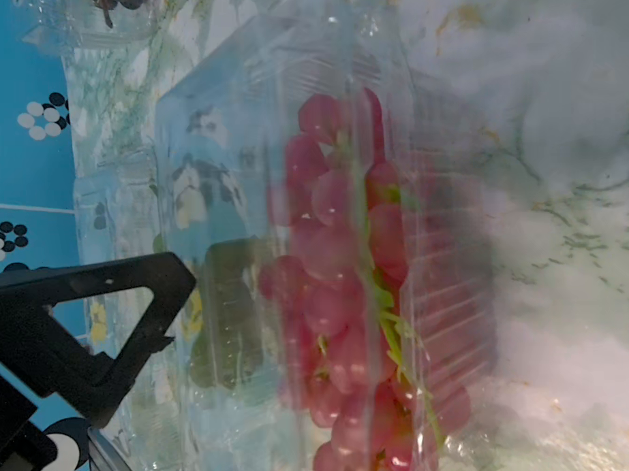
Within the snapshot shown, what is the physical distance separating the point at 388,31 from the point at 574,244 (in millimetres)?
110

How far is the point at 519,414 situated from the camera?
15.1 cm

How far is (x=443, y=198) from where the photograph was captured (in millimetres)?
171

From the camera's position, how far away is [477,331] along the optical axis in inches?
6.41

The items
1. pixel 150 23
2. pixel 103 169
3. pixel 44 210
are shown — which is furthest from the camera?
pixel 44 210

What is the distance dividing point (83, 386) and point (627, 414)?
19.4 centimetres

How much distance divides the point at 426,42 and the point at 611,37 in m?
0.069

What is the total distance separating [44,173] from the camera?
714 mm

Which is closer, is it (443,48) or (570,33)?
(570,33)

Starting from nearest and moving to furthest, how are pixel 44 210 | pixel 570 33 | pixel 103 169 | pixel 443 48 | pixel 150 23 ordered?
pixel 570 33
pixel 443 48
pixel 150 23
pixel 103 169
pixel 44 210

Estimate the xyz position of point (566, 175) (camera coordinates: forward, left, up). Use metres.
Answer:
(0.132, -0.080, 0.018)

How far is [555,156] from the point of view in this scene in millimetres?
134

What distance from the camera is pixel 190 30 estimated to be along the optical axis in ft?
1.109

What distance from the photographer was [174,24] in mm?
358

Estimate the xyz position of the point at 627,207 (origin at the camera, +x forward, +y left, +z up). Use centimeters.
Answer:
(11.8, -9.1, 0.8)

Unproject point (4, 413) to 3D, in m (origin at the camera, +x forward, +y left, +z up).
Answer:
(0.190, 0.110, -0.061)

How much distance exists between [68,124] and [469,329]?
705 mm

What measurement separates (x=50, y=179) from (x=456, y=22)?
0.691 meters

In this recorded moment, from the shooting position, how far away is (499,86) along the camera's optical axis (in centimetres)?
14.9

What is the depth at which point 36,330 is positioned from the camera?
0.627 feet

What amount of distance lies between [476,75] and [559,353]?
0.310 ft

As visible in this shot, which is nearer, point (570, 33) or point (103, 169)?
point (570, 33)
